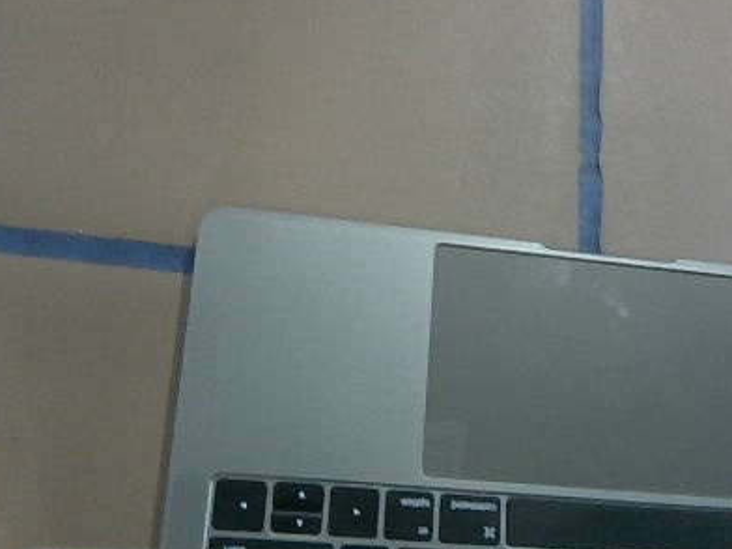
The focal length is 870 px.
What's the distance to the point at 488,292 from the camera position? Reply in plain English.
It's roughly 32.0 centimetres from the lens.
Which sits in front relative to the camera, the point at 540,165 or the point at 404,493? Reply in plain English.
That's the point at 404,493.
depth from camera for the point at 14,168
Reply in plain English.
I'd say 32.0 centimetres.
